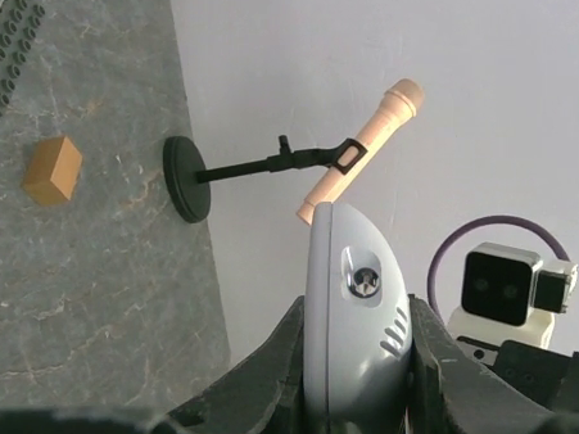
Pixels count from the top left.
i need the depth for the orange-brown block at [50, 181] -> 41.0 cm
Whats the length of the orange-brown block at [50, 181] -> 5.7 cm
